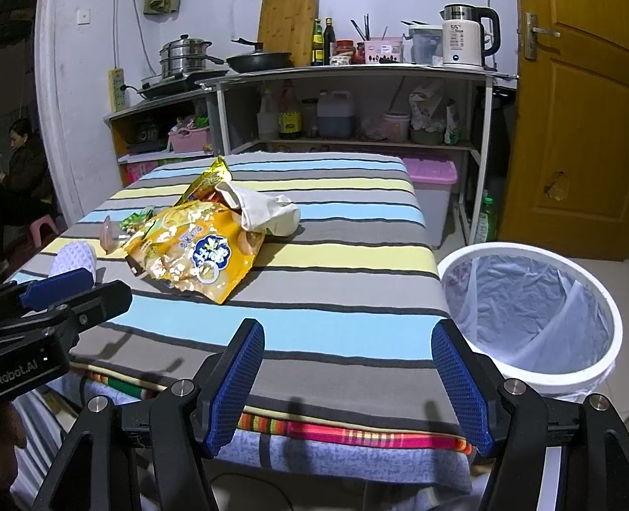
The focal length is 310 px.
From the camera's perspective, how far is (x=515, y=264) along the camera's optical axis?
37.4 centimetres

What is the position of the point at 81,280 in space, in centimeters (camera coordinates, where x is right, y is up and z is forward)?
(-15.9, -1.8, 16.8)

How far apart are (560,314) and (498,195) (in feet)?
3.080

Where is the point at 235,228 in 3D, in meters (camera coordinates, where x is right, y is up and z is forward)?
(-0.074, 0.025, 0.284)

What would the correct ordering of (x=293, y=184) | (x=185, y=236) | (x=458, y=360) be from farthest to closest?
(x=293, y=184), (x=185, y=236), (x=458, y=360)

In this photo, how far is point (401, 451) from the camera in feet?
0.461

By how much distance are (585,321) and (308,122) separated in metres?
1.360

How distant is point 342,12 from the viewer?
1130mm

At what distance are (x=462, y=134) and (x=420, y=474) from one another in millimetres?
1378

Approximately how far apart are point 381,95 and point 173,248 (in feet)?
4.423

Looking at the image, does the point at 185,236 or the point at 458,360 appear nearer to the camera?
the point at 458,360

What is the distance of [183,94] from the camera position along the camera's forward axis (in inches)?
42.76

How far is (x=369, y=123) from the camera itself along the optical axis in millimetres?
1265

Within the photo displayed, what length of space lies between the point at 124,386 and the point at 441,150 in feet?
4.543

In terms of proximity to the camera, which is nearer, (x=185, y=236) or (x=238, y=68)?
(x=185, y=236)

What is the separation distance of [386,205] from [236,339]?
33.1 cm

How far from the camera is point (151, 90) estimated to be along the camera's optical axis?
115.0 cm

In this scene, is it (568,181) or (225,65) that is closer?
(568,181)

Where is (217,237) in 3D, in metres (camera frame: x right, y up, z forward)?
(-0.089, 0.016, 0.277)

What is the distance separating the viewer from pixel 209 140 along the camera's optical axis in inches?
46.39

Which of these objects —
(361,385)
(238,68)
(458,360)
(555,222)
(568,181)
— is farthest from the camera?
(238,68)

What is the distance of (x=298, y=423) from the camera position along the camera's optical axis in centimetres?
15.4

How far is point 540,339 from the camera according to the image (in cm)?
35.0
